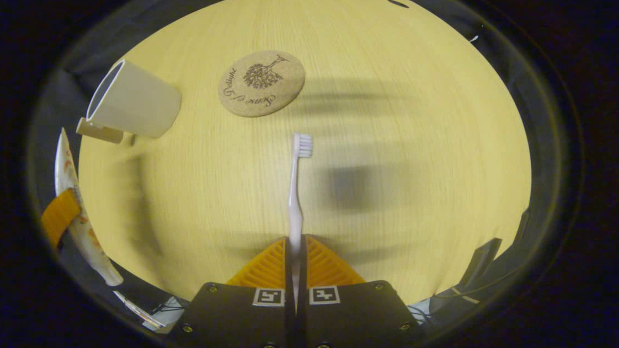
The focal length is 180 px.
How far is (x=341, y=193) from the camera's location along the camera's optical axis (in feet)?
0.49

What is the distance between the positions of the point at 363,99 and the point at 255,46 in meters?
0.16

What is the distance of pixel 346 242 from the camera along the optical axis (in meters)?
0.15

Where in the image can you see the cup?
(132, 107)

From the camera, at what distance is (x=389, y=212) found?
14.6 cm

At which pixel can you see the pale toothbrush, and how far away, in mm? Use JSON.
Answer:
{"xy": [295, 218], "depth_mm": 149}

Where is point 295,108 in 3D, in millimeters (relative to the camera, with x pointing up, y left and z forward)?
(69, 11, 159)

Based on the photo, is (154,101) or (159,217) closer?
(154,101)

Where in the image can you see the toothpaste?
(90, 243)

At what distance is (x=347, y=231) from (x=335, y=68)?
0.590ft

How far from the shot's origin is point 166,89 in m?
0.14

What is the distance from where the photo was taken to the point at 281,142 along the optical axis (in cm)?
15.7

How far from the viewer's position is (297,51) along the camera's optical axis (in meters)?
0.17

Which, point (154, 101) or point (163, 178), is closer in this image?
point (154, 101)

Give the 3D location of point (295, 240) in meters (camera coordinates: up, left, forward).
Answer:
(-0.063, 0.011, 0.144)

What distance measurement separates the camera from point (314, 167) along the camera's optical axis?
15.3cm

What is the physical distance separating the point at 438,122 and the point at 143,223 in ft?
1.28

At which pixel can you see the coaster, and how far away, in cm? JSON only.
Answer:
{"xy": [261, 83], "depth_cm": 16.1}

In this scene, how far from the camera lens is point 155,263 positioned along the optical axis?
0.516ft

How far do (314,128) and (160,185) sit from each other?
0.19 metres
